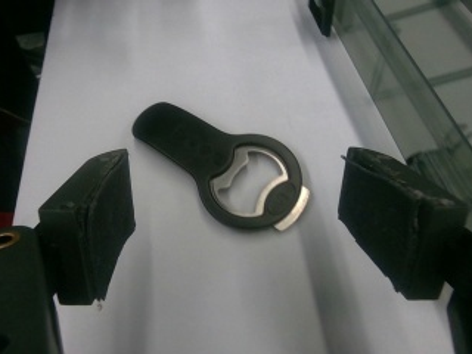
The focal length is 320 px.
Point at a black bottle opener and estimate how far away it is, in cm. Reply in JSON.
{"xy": [210, 151], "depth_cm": 15.0}
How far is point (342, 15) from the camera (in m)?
0.166
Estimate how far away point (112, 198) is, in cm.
8.3
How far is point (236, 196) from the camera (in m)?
0.148
